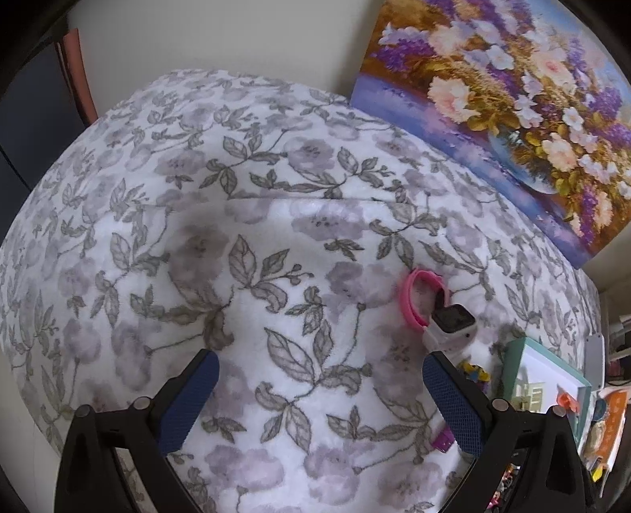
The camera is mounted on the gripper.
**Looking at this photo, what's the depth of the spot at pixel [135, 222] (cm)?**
21.8 centimeters

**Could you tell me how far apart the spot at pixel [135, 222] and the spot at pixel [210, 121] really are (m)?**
0.195 meters

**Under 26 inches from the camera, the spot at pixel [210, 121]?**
yes

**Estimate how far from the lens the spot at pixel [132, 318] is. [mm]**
177 millimeters

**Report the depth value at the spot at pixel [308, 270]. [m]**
0.223 meters

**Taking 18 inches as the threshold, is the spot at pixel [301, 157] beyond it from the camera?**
no

